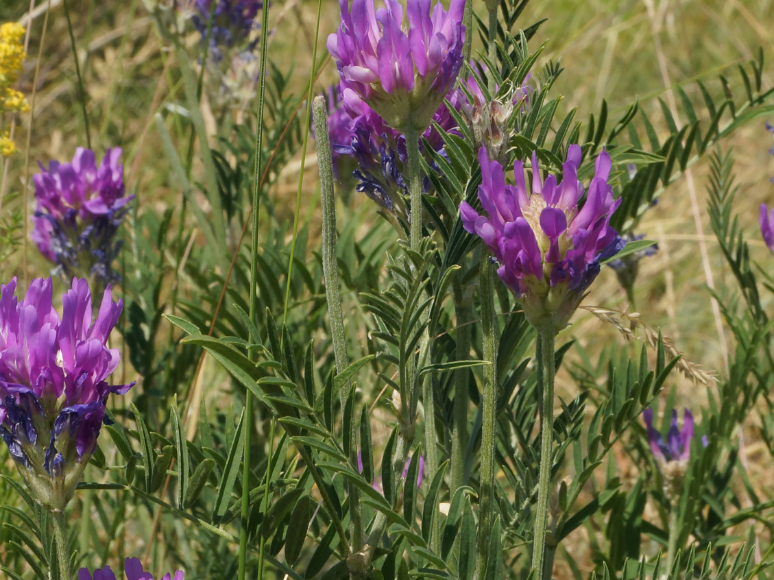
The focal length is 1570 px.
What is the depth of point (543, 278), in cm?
32.7
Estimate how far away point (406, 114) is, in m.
0.35
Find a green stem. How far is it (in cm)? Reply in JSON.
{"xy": [543, 491], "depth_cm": 32.6}
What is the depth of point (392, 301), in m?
0.35
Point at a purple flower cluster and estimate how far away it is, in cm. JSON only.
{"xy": [46, 380], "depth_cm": 34.3}
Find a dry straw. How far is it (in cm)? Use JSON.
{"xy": [650, 340], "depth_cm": 34.2}
